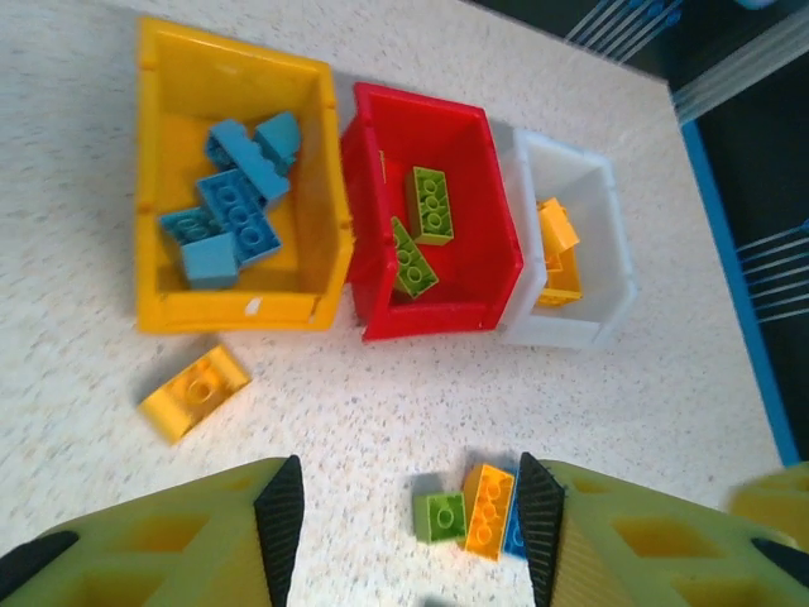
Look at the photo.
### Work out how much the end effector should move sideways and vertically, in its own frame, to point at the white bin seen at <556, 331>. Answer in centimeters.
right: 12.6 cm, then down: 14.5 cm

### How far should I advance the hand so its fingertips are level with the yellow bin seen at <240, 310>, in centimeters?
approx. 19.8 cm

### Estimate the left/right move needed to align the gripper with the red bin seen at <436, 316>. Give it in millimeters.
right: 18 mm

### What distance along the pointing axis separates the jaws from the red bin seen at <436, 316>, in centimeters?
approx. 25.9 cm

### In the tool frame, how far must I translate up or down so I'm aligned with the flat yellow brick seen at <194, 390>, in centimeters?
down: 10.7 cm

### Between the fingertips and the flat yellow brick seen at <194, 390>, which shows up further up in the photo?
the flat yellow brick seen at <194, 390>

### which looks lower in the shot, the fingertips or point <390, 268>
the fingertips

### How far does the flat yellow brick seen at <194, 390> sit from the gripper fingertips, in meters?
approx. 0.239 m

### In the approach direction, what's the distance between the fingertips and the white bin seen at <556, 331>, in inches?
approx. 12.1 in

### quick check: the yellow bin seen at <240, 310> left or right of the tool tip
left

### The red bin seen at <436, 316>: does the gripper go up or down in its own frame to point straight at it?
down

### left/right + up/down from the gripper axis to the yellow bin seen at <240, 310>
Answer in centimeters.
left: 10.6 cm, then down: 6.9 cm

